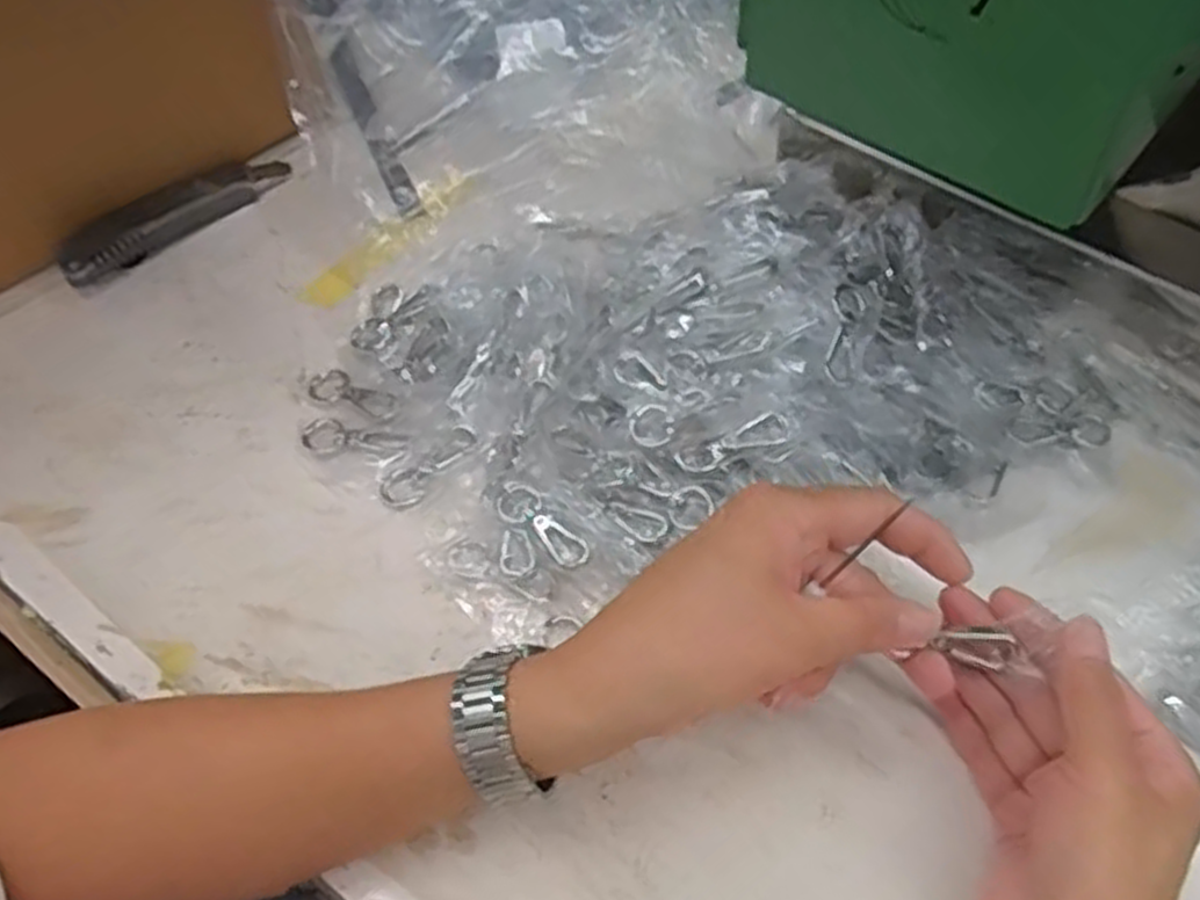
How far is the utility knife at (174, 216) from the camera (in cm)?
56.6
